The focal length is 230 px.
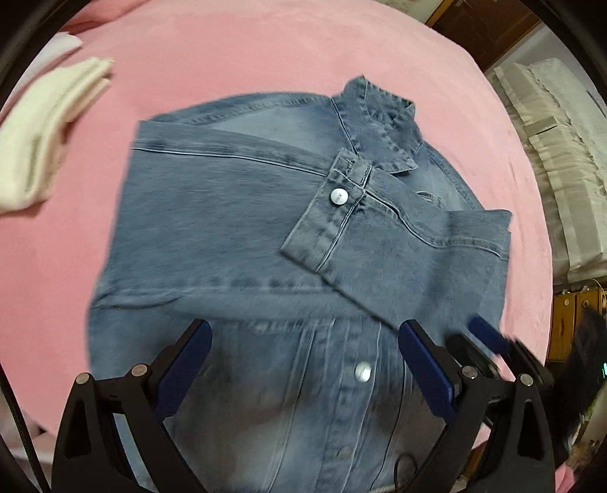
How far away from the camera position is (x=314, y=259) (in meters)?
0.202

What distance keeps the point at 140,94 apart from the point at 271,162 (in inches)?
8.86

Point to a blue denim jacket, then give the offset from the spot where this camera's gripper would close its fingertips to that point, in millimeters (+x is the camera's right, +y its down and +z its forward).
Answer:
(235, 243), offset (-54, -46, 59)

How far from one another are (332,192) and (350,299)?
0.100m

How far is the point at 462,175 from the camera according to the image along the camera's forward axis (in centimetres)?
28.6

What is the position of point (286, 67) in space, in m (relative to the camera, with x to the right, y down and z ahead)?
(-0.021, -0.272, 0.255)

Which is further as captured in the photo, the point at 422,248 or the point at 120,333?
the point at 422,248

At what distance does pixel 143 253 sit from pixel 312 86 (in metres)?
0.283

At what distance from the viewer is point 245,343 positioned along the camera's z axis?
0.177m

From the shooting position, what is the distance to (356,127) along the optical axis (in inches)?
9.46

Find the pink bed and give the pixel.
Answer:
(266, 49)

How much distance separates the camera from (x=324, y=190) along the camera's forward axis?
8.51 inches

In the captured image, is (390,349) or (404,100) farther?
(404,100)

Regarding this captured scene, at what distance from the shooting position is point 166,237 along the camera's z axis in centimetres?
17.6

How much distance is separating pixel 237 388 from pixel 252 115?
0.873ft

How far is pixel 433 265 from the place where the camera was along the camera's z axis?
0.230m

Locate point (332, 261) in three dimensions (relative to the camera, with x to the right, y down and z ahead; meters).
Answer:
(0.027, 0.004, 0.205)

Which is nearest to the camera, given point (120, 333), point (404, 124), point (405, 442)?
point (120, 333)

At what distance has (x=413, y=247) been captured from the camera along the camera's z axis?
0.749 ft
